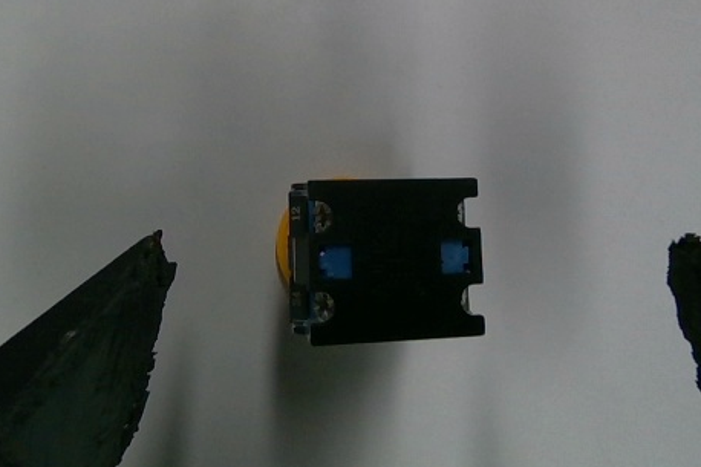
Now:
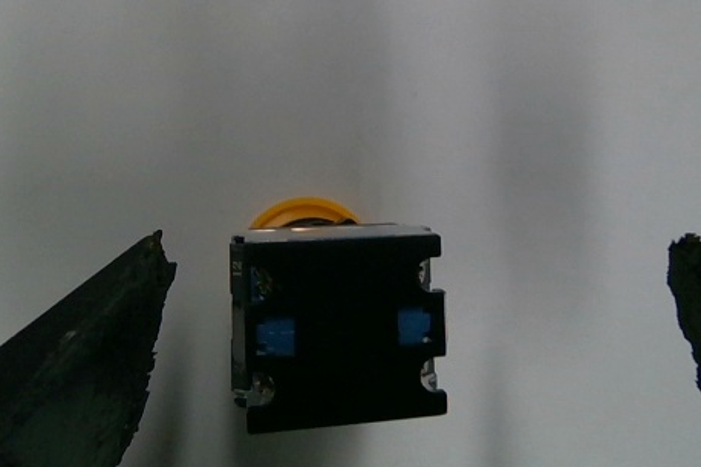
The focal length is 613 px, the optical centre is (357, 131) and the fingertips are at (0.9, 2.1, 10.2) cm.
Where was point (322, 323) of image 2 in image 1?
[375, 252]
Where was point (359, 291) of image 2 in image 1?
[407, 225]
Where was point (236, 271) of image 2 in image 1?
[295, 216]
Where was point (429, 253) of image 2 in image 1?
[467, 193]
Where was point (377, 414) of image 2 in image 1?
[423, 332]
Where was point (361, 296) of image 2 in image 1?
[409, 229]
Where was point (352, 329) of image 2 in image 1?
[401, 258]
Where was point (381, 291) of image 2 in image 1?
[426, 225]
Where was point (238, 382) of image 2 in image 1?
[296, 312]
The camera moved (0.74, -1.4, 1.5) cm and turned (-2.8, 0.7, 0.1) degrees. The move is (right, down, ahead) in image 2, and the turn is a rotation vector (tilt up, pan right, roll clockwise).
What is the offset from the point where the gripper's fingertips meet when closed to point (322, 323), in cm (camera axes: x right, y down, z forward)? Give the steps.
Same point in image 1: (375, 252)
Lens distortion: small
Without the rotation = (375, 252) rotated by (2.8, -0.7, -0.1) degrees = (368, 221)
Parallax in y = 221 − 323 = -102 px
Pixels from centre = 221 − 131 = 90 px
Depth = (focal length × move down − pixels from centre × move ahead) / parallax = (613 × (-1.4) − 90 × 1.5) / (-102) = (-858.2 − 135) / (-102) = -993.2 / (-102) = 9.7 cm
Right of the camera = (x − centre x) × depth / focal length = (322 − 357) × 9.7 / 613 = -0.6 cm
Down from the camera = (y − centre y) × depth / focal length = (323 − 131) × 9.7 / 613 = 3.0 cm
From the fingertips = (right, down, depth) − fingertips = (-0.6, 3.0, 9.7) − (0.9, 2.1, 10.2) = (-1.5, 0.9, -0.5) cm
Between the fingers? yes
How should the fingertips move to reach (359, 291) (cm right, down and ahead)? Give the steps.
Same point in image 1: (407, 225)
Lens distortion: small
Without the rotation = (407, 225) rotated by (2.8, -0.7, -0.1) degrees = (399, 194)
Parallax in y = 194 − 291 = -97 px
Pixels from centre = 194 − 131 = 63 px
Depth = (focal length × move down − pixels from centre × move ahead) / parallax = (613 × (-1.4) − 63 × 1.5) / (-97) = (-858.2 − 94.5) / (-97) = -952.7 / (-97) = 9.8 cm
Right of the camera = (x − centre x) × depth / focal length = (359 − 357) × 9.8 / 613 = 0.0 cm
Down from the camera = (y − centre y) × depth / focal length = (291 − 131) × 9.8 / 613 = 2.6 cm
From the fingertips = (right, down, depth) − fingertips = (0.0, 2.6, 9.8) − (0.9, 2.1, 10.2) = (-0.9, 0.5, -0.4) cm
Between the fingers? yes
